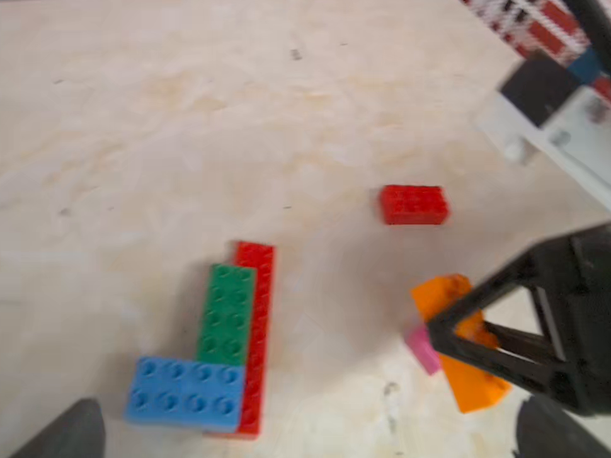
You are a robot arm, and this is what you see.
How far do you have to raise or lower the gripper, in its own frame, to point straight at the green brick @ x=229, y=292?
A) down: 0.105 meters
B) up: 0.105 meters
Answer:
A
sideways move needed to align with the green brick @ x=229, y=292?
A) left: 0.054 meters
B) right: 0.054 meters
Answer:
A
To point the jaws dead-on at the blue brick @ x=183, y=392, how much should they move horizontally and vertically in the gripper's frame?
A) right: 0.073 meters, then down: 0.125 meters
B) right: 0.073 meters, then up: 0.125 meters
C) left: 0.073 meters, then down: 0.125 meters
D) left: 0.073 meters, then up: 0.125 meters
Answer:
C
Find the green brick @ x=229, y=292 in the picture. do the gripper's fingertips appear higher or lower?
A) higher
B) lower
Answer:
B
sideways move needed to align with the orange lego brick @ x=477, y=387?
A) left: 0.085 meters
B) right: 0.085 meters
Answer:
B
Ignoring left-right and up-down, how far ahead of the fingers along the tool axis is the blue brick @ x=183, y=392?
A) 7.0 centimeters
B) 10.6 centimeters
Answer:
B
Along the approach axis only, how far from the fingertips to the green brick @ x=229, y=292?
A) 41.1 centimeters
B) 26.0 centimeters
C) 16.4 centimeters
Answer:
C
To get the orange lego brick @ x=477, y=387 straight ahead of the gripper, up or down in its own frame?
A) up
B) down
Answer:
B
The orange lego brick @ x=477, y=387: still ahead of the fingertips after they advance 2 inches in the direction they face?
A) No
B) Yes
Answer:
B
